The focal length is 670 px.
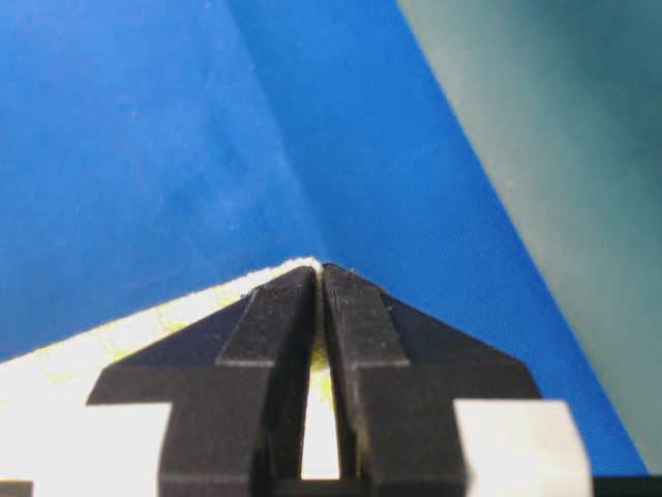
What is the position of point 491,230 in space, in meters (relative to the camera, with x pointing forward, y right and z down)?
(0.298, 0.073, -0.012)

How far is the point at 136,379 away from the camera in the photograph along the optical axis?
8.0cm

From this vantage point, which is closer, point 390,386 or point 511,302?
point 390,386

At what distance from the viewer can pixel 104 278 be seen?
287mm

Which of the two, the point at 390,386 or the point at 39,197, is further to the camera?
the point at 39,197

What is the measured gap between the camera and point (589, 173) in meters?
0.31

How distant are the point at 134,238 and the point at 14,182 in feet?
0.20

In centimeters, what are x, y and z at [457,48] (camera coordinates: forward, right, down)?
(32.5, 6.3, -10.2)

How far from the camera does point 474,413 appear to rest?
0.07 m

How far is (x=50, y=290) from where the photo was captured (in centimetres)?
28.5

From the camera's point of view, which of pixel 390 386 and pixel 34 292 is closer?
pixel 390 386

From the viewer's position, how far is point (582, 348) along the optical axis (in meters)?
0.28

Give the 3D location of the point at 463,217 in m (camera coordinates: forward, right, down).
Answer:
(0.300, 0.061, -0.018)

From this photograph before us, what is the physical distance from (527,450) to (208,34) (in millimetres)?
294

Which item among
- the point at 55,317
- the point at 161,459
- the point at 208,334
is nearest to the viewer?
the point at 161,459

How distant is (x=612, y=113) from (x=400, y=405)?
28.4cm

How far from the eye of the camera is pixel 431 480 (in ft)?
0.22

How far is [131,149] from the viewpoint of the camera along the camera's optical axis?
0.30 m

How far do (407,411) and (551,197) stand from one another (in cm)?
25.0

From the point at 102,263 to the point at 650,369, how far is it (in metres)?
0.24

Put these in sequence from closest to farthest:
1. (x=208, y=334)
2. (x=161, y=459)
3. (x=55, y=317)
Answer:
1. (x=161, y=459)
2. (x=208, y=334)
3. (x=55, y=317)

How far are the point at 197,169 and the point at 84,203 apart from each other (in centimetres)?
5.2

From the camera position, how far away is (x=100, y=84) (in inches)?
12.40
